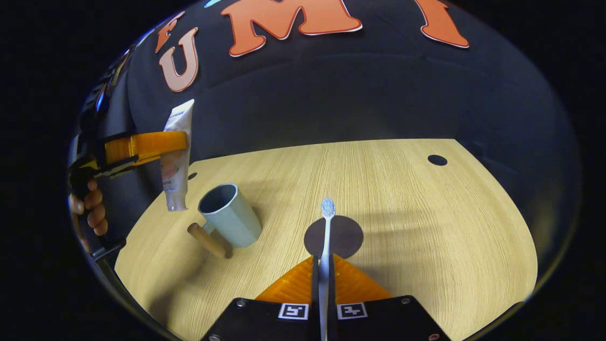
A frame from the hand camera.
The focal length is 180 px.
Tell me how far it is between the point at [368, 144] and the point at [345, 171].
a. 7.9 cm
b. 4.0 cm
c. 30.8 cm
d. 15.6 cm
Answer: d.
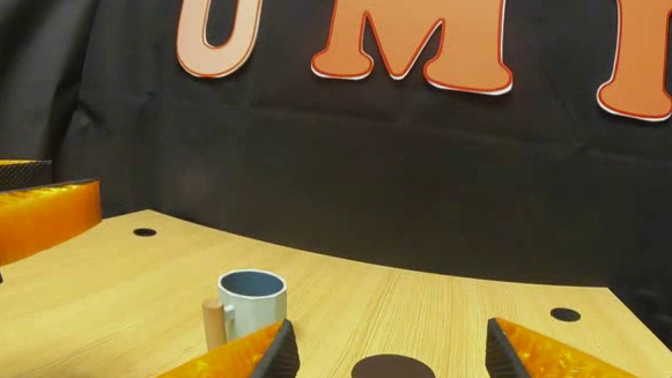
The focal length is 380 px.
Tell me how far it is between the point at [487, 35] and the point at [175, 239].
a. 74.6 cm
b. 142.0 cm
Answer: a.
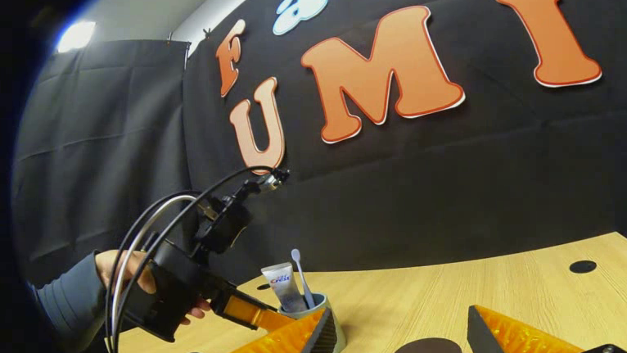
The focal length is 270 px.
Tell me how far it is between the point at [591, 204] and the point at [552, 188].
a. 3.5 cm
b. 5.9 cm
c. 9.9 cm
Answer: c.
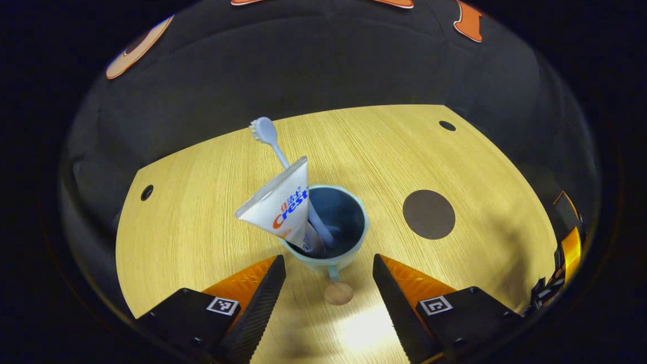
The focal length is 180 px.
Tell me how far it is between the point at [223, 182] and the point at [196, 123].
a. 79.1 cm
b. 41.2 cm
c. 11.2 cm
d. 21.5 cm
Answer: d.
